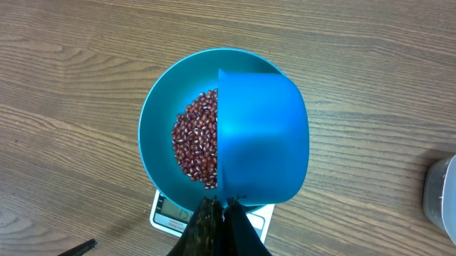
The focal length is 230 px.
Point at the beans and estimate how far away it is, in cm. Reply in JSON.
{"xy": [196, 139], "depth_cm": 27.0}
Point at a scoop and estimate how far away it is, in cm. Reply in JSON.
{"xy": [263, 135], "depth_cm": 9.7}
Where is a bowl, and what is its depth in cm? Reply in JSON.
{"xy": [157, 128], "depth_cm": 26.3}
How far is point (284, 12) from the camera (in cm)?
34.1
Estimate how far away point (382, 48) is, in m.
0.31
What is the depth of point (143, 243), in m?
0.32
